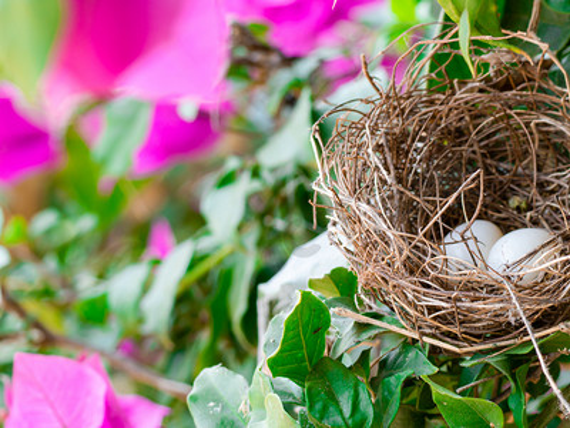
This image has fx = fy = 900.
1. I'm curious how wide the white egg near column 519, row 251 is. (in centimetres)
approximately 2.0 centimeters
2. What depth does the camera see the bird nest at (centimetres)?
approximately 30.1 centimeters
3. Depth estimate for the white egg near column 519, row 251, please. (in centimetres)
approximately 33.1 centimeters
